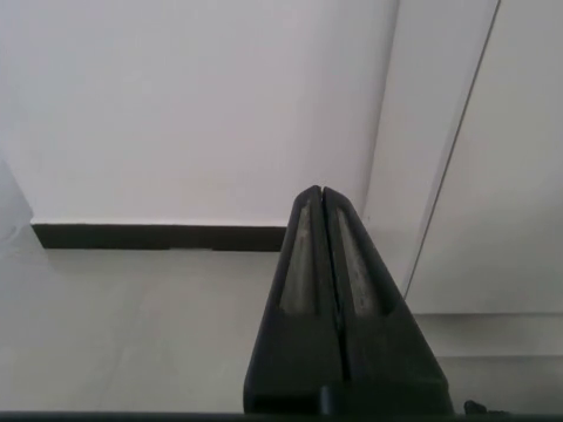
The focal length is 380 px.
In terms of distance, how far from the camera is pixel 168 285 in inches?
30.10

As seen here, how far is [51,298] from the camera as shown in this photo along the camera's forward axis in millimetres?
740

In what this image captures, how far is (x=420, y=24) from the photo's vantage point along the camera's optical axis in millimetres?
467

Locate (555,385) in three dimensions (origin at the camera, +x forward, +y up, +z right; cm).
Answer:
(60.9, -29.2, 45.9)

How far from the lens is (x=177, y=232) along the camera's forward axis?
80.8cm

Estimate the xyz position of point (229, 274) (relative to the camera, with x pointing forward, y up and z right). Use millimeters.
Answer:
(787, -133, -107)

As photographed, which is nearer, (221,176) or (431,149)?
(431,149)

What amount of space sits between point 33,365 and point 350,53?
2.393ft

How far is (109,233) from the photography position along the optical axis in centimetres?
80.9

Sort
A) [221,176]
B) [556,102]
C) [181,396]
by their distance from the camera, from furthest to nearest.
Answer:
[221,176], [181,396], [556,102]

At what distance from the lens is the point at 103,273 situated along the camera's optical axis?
789 millimetres

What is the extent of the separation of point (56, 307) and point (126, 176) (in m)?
0.28

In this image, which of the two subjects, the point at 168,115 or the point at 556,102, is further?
the point at 168,115

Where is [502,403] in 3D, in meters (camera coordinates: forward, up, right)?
(0.588, -0.310, 0.355)

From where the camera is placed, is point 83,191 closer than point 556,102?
No

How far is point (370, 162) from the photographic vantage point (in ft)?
2.35

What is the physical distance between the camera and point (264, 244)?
0.83 metres

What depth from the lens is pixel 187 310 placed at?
719 millimetres

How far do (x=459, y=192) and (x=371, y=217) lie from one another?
29.5 centimetres

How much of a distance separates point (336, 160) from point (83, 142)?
0.46 meters

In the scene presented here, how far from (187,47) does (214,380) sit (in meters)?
0.53

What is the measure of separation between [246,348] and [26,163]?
21.06 inches

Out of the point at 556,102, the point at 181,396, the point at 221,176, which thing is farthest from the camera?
the point at 221,176
